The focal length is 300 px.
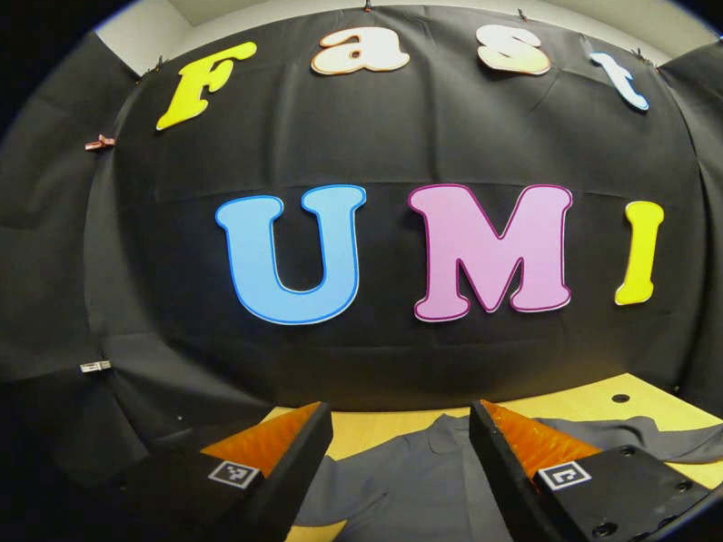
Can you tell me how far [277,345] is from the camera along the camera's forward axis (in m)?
0.645

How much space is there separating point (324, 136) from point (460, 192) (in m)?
0.323

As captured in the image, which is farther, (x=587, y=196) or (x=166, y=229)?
(x=166, y=229)

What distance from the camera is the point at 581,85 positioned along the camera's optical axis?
0.457 meters

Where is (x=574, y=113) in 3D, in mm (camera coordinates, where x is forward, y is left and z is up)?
(482, -515, 464)

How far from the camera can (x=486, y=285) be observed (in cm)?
56.4

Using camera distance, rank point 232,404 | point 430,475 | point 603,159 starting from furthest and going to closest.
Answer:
1. point 232,404
2. point 603,159
3. point 430,475

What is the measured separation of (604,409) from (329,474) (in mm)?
676

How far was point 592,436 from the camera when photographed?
1.271 feet

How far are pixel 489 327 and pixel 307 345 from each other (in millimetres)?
413

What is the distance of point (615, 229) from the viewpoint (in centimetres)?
51.1

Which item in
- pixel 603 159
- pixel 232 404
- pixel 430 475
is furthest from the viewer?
pixel 232 404

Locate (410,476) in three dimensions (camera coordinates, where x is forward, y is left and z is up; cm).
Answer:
(41.1, -7.4, -43.7)

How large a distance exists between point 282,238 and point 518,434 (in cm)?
58.6

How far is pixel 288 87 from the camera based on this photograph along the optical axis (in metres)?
0.560

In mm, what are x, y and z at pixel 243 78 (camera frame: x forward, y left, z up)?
(560, 335, 570)

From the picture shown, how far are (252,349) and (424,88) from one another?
814mm

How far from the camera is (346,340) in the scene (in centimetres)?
63.0

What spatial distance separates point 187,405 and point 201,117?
91.7 centimetres

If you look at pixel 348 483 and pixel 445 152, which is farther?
pixel 445 152

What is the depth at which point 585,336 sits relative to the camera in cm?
56.0

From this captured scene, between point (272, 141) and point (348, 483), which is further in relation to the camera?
point (272, 141)

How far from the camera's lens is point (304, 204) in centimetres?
58.8
